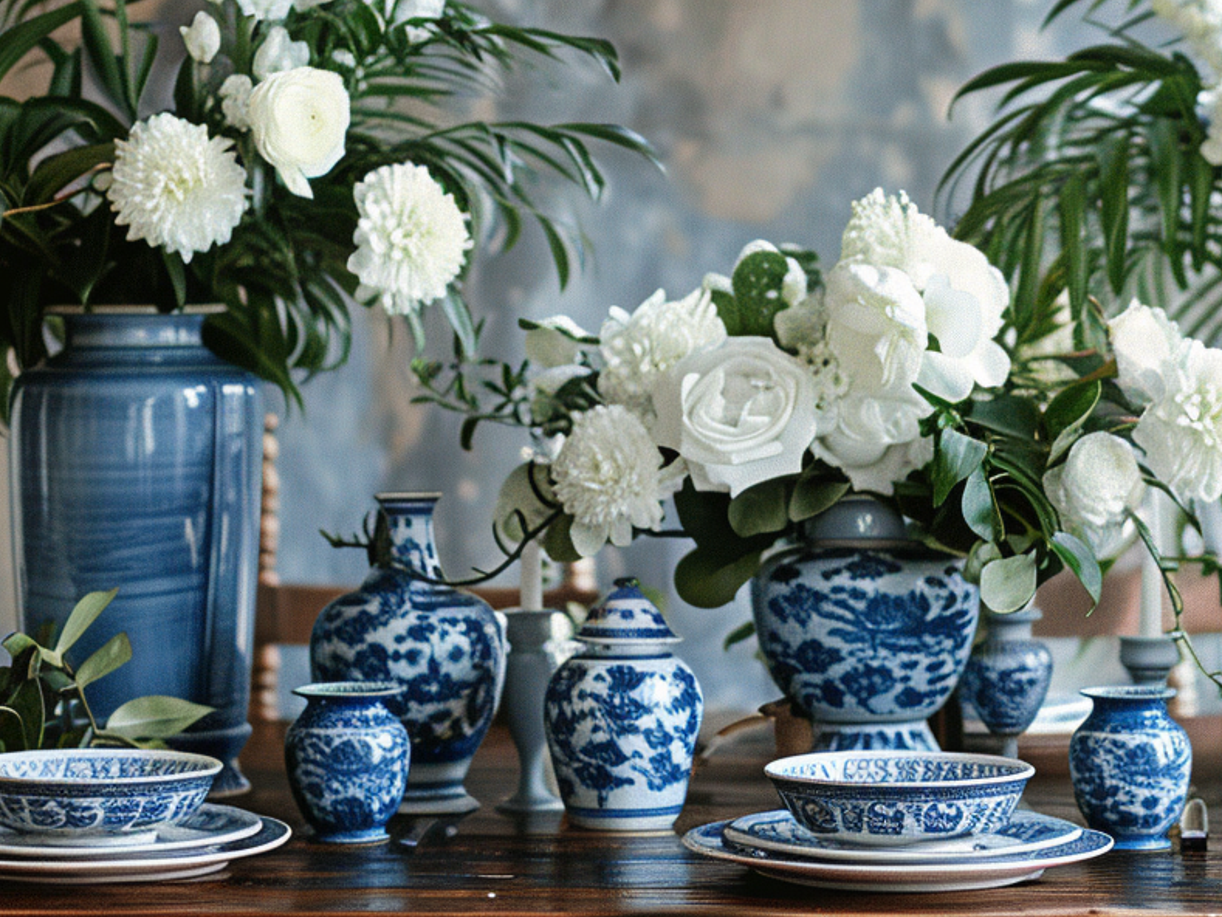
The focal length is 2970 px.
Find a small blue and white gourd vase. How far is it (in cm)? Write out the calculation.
Position in the image: (418, 654)
Edges: (381, 496), (457, 812)
Apparent span = sqrt((457 - 381)^2 + (812 - 496)^2) = 325 px
True span: about 22.8 cm
Depth = focal length * true span / apparent span = 2970 * 22.8 / 325 = 208.4 cm
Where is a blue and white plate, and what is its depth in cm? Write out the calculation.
Position in the image: (911, 855)
Edges: (725, 841), (1074, 837)
Apparent span = sqrt((1074 - 725)^2 + (841 - 837)^2) = 349 px
True span: about 21.9 cm
Depth = focal length * true span / apparent span = 2970 * 21.9 / 349 = 186.4 cm
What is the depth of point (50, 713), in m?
2.082
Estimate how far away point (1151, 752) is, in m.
1.925
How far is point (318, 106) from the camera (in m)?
2.078
